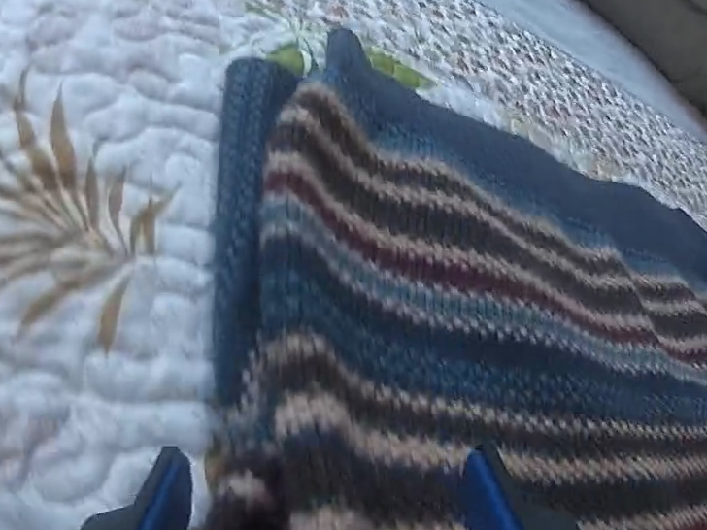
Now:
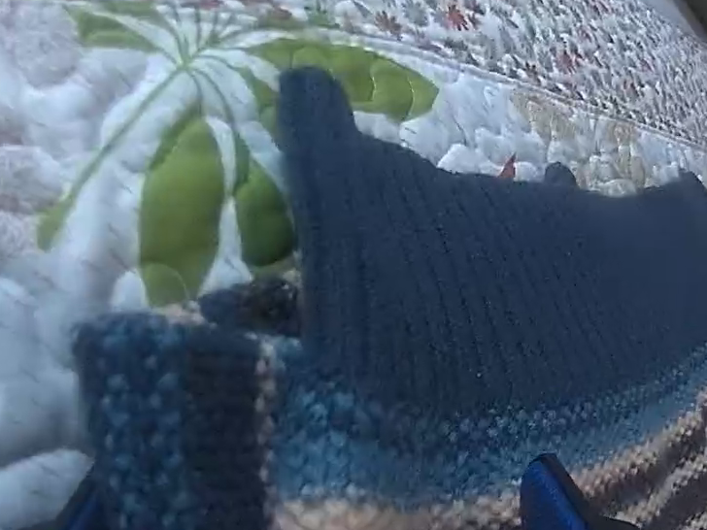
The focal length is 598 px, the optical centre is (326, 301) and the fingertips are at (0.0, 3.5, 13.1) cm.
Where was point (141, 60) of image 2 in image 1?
[271, 23]
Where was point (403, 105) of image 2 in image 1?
[412, 83]
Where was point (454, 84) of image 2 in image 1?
[449, 89]
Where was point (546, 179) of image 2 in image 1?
[512, 137]
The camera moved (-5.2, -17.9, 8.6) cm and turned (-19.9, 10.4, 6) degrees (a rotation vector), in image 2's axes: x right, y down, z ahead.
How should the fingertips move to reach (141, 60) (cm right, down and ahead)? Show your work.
In image 1: (271, 23)
Lens distortion: too large to triangulate
Depth by eye ≈ 13.8 cm
Right of the camera ≈ -4.7 cm
Down from the camera ≈ -6.1 cm
From the fingertips = (right, down, depth) - fingertips = (-4.7, -6.1, 13.8) - (0.0, 3.5, 13.1) = (-4.7, -9.6, 0.7) cm
Between the fingers? no
